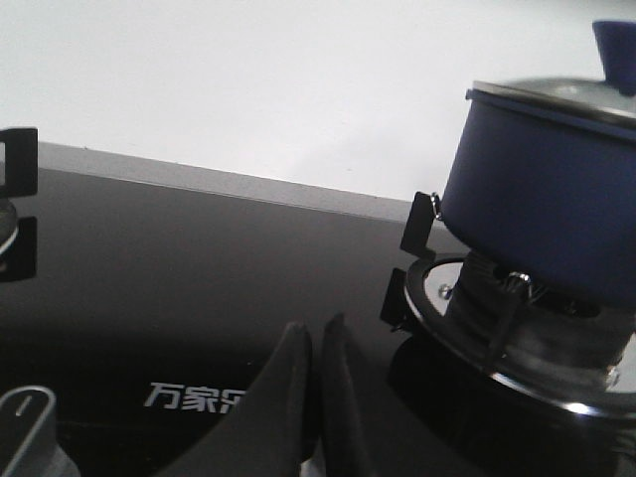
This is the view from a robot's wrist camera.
Which is nearer to us in this shot, the blue knob at (616, 45) or the stove knob at (30, 418)?
=> The stove knob
Which is closest to the camera between the point at (251, 56) and the pot at (542, 199)?
=> The pot at (542, 199)
Which of the point at (551, 202) and the point at (389, 56) is at the greater distance from the camera?
=> The point at (389, 56)
From this vantage point, how far off is the point at (526, 291)? I need it in cm. Roughly is fine.
=> 25 centimetres
Can you tell me whether the point at (473, 447) or the point at (500, 138) is closer to the camera?
=> The point at (473, 447)
What's the camera depth reading for the point at (556, 218)? I need it in cm. Roughly is fine.
=> 24 centimetres
Tell me the distance between the stove knob at (30, 418) and the pot at (542, 199). I need it in cm. Roughly is fine.
=> 23 centimetres
From the blue knob at (616, 45), how far is the point at (473, 447)? I need it in cm. Roughly is fine.
=> 22 centimetres
